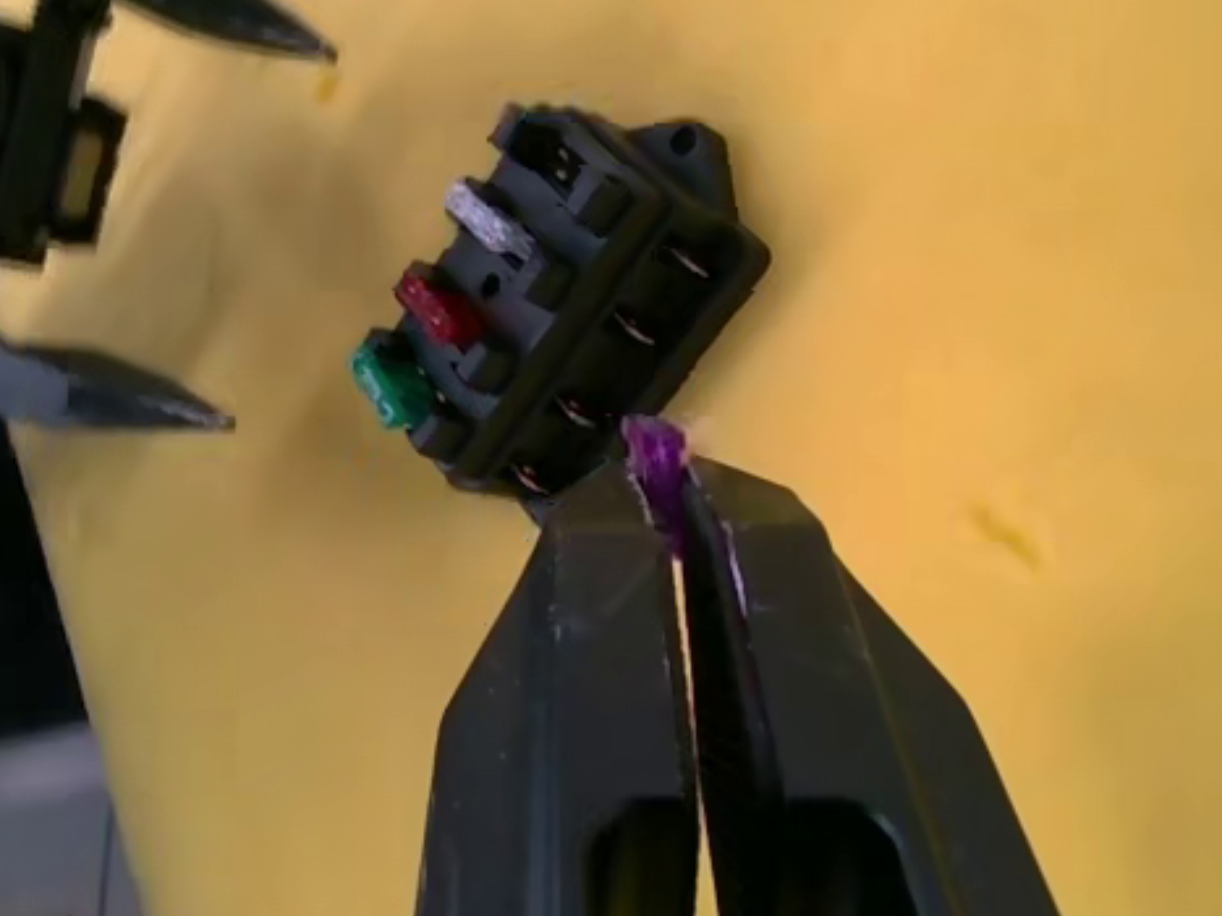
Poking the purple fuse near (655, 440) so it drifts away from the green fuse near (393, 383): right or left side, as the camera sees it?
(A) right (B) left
(B) left
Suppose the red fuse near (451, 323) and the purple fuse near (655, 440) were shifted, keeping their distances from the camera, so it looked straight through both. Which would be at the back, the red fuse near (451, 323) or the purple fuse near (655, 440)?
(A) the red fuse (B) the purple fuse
(A) the red fuse
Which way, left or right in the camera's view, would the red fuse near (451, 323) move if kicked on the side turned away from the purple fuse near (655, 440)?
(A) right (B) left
(A) right
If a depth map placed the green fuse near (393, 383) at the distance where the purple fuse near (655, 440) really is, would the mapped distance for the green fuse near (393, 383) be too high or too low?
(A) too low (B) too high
(A) too low
